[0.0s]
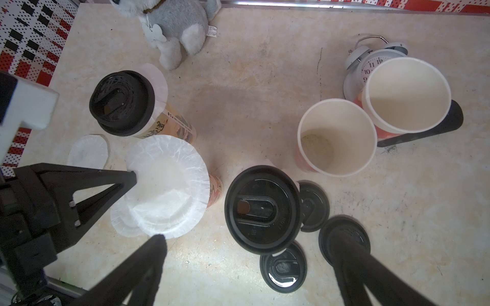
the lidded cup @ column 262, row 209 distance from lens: 7.3 in
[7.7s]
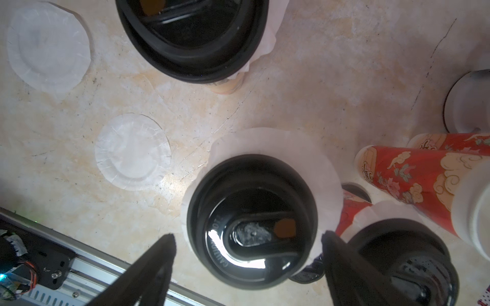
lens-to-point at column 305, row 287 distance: 13.1 in
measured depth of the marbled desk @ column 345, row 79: 11.1 in
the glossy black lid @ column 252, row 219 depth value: 4.1 in
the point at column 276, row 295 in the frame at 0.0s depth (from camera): 12.9 in
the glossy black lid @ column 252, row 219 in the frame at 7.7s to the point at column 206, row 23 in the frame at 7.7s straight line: 4.2 in
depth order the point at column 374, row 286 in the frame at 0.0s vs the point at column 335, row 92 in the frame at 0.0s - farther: the point at column 335, row 92 in the frame at 0.0s
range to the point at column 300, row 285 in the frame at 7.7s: 13.1 in
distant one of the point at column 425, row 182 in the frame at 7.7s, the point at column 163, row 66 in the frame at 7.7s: the point at column 425, row 182 in the frame at 7.7s
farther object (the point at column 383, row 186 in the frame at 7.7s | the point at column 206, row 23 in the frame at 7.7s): the point at column 383, row 186 in the frame at 7.7s
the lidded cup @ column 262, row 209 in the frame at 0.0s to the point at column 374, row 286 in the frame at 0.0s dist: 4.8 in
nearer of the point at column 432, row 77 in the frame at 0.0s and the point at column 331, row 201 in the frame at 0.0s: the point at column 432, row 77 in the frame at 0.0s
